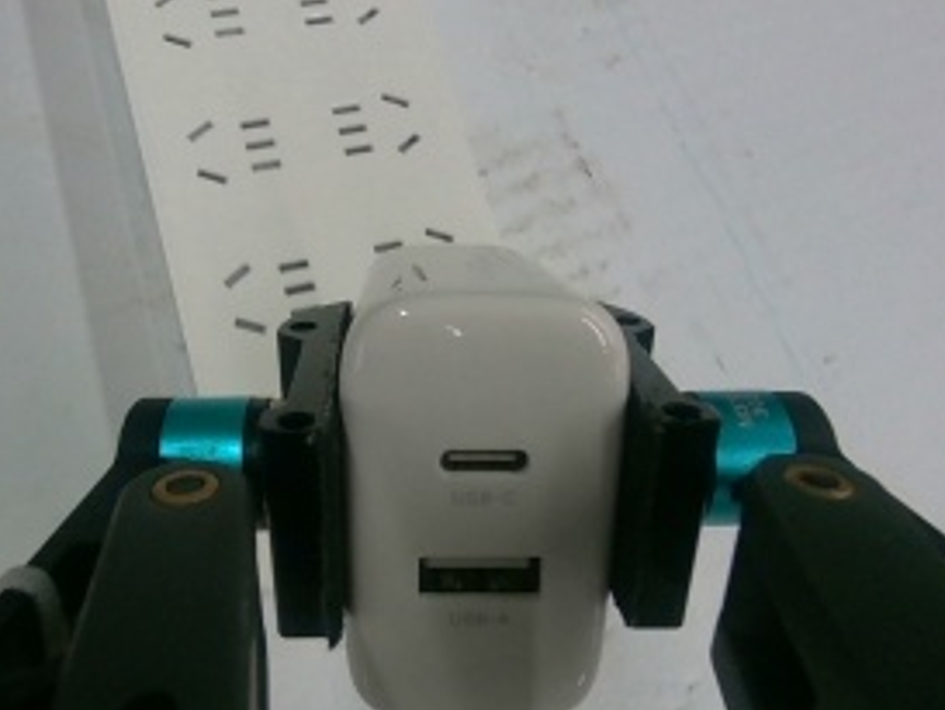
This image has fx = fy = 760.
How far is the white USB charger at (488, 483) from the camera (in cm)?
9.2
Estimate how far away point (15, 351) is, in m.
0.203
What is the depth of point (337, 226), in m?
0.195
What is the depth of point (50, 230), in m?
0.213
